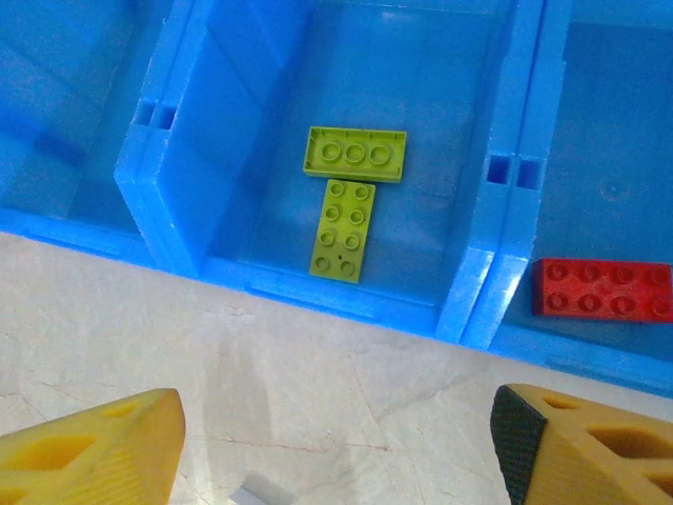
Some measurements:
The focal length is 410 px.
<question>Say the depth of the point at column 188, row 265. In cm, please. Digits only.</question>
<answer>22.1</answer>
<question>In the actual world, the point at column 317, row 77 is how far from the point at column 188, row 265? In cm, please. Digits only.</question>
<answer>16.8</answer>
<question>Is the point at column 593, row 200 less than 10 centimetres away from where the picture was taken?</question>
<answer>no</answer>
